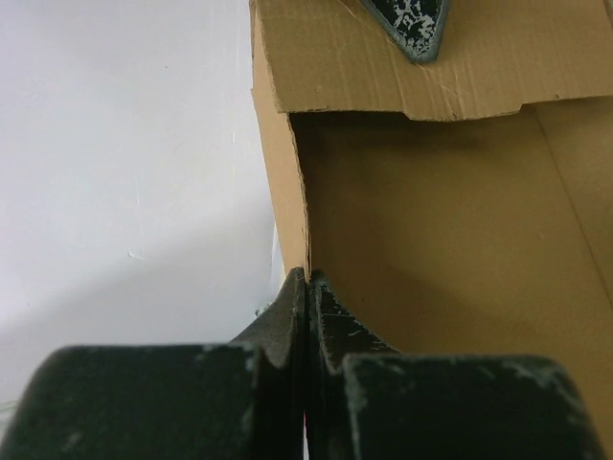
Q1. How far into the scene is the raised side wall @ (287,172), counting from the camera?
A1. 15.8 centimeters

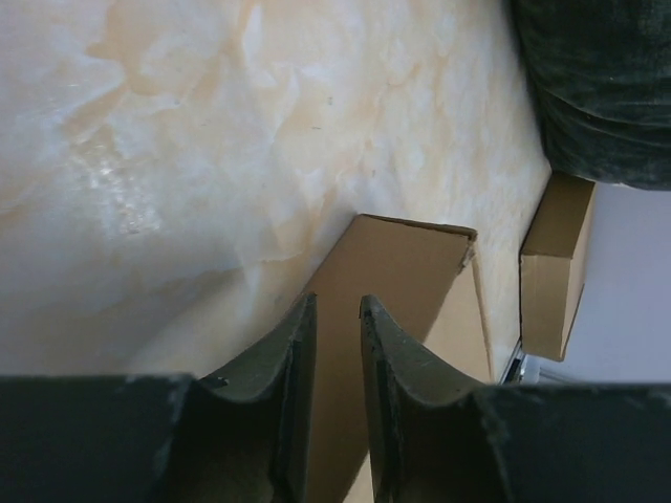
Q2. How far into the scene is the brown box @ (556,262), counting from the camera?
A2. 52.8 centimeters

